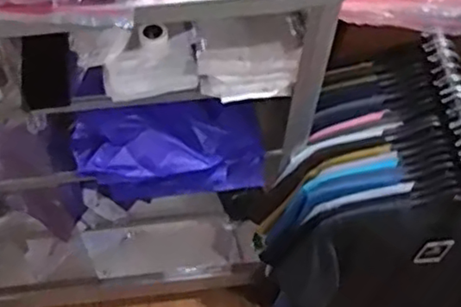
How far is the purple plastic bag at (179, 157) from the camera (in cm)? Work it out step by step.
Opposite edges: (75, 160), (262, 141)
Actual size ≈ 33.8 cm
Apparent size = √((262 − 75)² + (160 − 141)²) = 188 px
Focal length ≈ 620 px
Distance from the camera = focal length × actual size ÷ apparent size = 620 × 33.8 ÷ 188 = 111.5 cm
